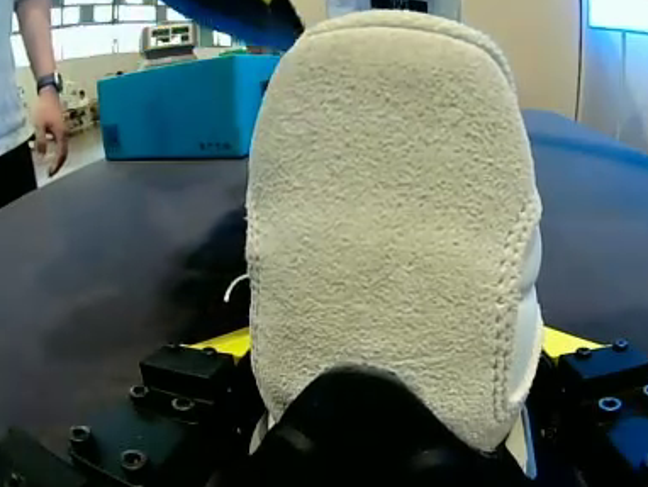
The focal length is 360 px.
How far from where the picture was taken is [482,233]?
0.056m

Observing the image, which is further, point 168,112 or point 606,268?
point 168,112

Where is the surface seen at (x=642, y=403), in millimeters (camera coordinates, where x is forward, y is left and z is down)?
(47, -62, 38)

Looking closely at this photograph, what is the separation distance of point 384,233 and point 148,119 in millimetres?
546

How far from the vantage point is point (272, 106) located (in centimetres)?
6.4

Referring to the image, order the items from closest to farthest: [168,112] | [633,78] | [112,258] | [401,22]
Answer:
[401,22] < [112,258] < [168,112] < [633,78]

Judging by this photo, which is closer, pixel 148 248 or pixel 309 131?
pixel 309 131

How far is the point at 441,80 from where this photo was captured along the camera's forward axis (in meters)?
0.055

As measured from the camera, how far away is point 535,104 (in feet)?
5.800

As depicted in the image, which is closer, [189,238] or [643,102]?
[189,238]

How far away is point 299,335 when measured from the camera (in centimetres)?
6.6

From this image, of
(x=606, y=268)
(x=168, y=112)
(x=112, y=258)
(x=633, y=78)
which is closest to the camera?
(x=606, y=268)

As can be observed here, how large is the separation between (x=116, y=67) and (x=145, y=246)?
249.38 inches

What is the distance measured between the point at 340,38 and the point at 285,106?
16 mm

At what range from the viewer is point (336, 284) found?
0.063 metres

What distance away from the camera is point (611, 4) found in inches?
43.39

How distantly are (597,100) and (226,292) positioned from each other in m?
2.318

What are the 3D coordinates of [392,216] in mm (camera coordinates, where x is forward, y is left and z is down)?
(60, -12, -5)

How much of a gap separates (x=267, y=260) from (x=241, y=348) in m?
0.039

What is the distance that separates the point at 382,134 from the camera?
0.058 m

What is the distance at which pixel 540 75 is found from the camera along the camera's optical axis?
5.482ft

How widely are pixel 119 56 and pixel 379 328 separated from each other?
663.0 centimetres

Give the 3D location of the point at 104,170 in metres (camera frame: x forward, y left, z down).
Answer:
(0.489, 0.358, -0.097)
